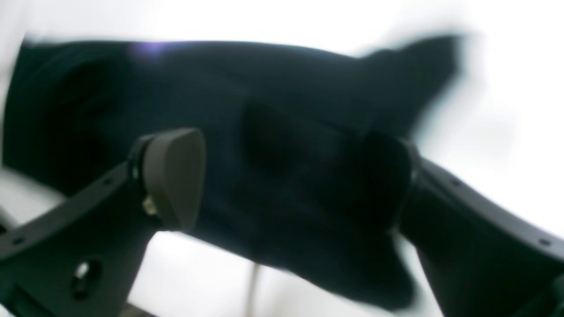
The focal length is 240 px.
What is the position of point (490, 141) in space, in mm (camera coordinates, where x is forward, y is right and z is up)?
(150, 130, 11)

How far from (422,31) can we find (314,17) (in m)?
0.075

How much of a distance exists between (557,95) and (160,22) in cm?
31.0

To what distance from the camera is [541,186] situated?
14.2cm

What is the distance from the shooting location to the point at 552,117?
140mm

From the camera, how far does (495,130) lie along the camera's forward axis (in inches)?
5.88

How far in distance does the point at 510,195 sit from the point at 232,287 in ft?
0.699

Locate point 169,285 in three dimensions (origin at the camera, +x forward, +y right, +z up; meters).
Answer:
(0.231, -0.109, -0.122)

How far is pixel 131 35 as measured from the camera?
0.793 feet

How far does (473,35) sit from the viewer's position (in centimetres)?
15.2

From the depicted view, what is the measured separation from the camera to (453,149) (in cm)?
15.7

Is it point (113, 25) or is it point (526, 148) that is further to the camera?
point (113, 25)

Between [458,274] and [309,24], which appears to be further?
[309,24]

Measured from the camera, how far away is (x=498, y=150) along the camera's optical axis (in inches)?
5.87

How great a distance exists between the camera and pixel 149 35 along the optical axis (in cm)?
23.5

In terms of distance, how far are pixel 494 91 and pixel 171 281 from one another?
0.982ft

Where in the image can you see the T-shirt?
[272, 110]
